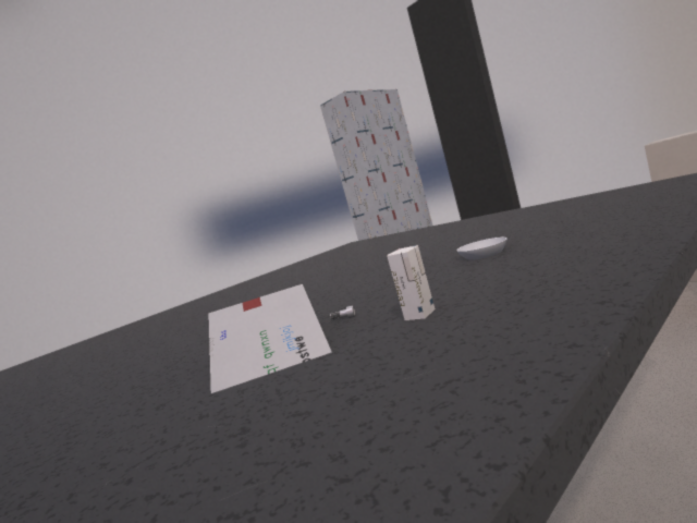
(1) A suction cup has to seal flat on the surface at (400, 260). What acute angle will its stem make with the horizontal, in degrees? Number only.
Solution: 0
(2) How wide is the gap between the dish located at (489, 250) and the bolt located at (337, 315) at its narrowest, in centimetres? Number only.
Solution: 20.3
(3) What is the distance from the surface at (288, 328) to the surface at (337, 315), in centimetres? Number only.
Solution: 7.5
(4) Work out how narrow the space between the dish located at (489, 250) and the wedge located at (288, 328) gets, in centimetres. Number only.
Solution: 23.8
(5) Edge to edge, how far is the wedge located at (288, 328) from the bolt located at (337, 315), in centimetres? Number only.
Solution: 1.8
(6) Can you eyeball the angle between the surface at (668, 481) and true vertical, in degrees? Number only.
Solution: 90
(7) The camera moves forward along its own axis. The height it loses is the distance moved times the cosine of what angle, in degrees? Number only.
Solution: 83
